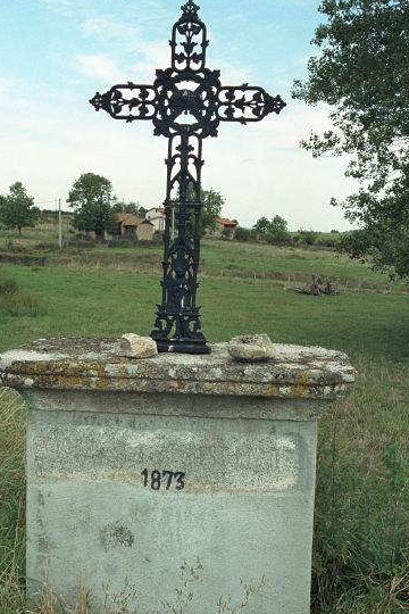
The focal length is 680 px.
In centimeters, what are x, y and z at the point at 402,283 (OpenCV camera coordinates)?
(1212, -140, 4201)

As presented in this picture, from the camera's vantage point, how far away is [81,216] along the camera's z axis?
7823 centimetres

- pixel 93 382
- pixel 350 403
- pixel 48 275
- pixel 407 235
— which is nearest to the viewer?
pixel 93 382

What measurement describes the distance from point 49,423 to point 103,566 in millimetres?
669

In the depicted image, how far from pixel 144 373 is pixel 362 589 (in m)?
1.70

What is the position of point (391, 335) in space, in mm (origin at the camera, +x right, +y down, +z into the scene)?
(4672, 732, 17066)

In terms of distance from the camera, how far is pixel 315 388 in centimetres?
263

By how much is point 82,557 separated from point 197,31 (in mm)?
2450

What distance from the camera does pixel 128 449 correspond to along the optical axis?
9.18 feet

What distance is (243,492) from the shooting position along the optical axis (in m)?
2.78

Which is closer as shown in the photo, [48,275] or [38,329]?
[38,329]

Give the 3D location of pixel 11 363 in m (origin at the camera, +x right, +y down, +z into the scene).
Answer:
(-0.77, 0.22, 2.70)

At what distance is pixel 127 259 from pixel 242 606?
143 feet

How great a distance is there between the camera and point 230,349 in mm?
2914

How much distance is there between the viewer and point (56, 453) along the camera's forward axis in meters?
2.82

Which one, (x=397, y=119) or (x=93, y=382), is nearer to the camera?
(x=93, y=382)

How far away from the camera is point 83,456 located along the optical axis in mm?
2815

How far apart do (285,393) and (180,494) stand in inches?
24.9

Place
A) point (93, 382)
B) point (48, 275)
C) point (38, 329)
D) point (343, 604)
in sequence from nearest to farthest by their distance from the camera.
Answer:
point (93, 382), point (343, 604), point (38, 329), point (48, 275)

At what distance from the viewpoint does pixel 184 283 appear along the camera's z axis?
330 cm

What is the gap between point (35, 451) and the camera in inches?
111

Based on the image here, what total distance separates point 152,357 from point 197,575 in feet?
3.12

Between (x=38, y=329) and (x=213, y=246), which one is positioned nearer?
(x=38, y=329)
